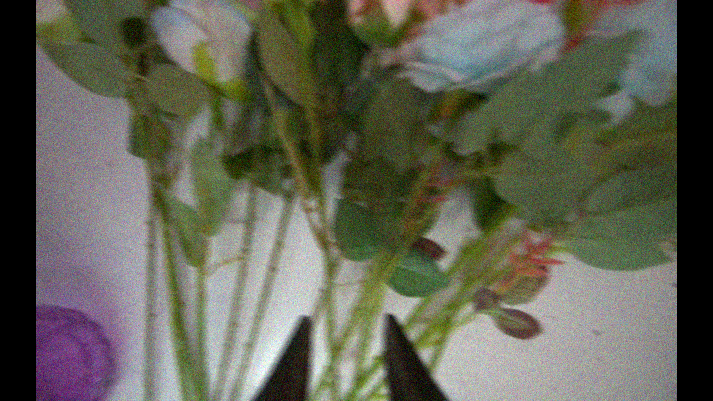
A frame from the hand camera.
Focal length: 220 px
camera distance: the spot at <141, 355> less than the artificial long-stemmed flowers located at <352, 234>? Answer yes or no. No
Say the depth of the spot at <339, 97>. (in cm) 14.4 cm
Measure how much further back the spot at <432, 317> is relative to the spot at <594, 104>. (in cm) 6.3 cm
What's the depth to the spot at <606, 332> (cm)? 17.7 cm
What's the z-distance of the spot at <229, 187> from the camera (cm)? 15.0 cm
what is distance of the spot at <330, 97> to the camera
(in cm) 14.0 cm
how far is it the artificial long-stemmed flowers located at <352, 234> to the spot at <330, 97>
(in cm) 8.3 cm
